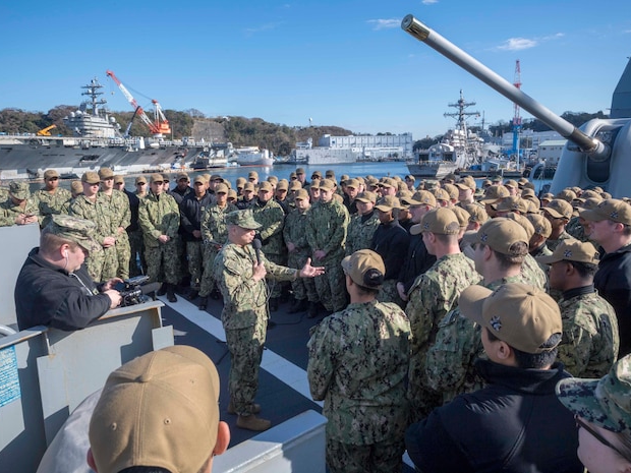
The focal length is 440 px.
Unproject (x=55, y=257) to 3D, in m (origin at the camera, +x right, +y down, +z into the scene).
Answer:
(-1.60, 0.13, 2.74)

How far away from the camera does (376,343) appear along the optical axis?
2600 mm

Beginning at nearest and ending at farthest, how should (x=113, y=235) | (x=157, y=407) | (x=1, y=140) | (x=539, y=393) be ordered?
1. (x=157, y=407)
2. (x=539, y=393)
3. (x=113, y=235)
4. (x=1, y=140)

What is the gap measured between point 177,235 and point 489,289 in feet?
19.5

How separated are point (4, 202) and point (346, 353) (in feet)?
22.2

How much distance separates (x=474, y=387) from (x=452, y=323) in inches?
15.8

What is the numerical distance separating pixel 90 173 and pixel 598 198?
716 centimetres

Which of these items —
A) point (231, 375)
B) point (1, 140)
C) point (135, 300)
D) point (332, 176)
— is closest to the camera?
point (135, 300)

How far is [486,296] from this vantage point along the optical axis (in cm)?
217

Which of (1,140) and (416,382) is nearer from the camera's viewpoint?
(416,382)

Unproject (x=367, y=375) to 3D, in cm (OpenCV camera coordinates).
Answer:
(31, 82, 259)

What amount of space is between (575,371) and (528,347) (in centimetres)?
108

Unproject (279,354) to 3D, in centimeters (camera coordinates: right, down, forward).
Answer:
(-43, 141, 525)

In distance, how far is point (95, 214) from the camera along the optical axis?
258 inches

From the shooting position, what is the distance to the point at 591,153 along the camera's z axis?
8.87 meters

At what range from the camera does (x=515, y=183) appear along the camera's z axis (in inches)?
316

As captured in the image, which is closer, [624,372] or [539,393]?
[624,372]

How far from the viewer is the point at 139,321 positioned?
8.34 ft

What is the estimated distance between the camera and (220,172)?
242 ft

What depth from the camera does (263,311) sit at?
4.01m

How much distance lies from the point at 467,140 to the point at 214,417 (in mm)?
60509

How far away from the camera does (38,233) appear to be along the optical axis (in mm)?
5080

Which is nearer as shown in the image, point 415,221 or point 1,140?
point 415,221
